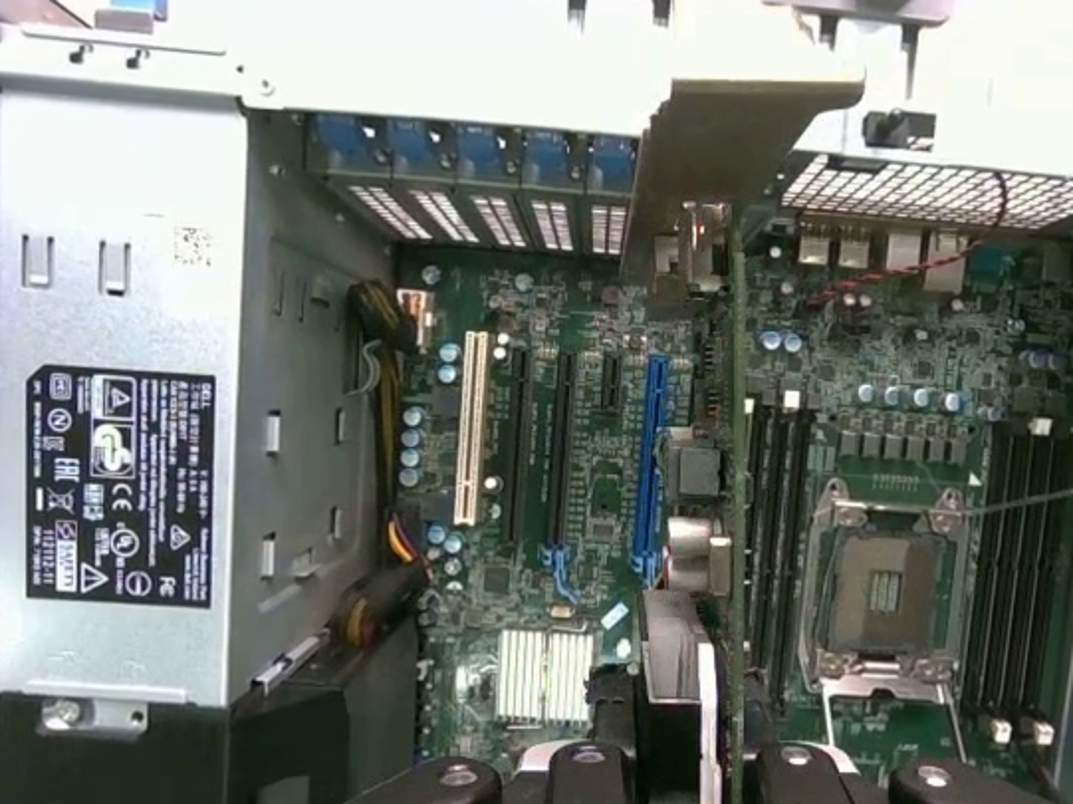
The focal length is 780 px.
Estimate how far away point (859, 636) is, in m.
0.370
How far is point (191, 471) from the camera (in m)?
0.213
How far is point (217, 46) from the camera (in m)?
0.203
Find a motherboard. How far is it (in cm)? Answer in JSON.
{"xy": [917, 433], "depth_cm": 36.5}
